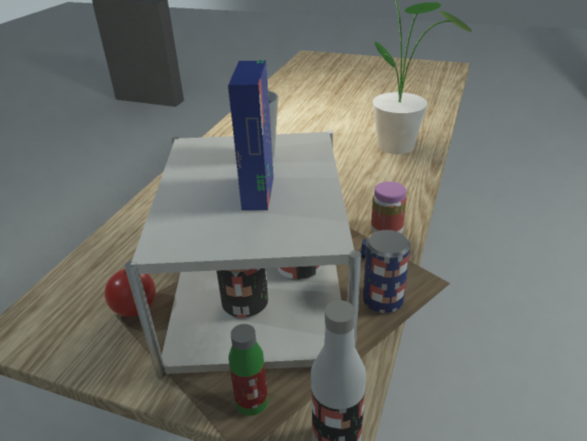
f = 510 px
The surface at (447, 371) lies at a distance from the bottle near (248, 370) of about 1058 mm.
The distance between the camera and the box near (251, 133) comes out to 637 mm.
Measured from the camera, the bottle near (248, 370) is 622 mm away.
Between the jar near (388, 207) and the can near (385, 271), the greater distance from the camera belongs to the jar.
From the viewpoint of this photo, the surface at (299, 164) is 806 mm away.
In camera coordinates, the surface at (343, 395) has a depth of 534 mm.
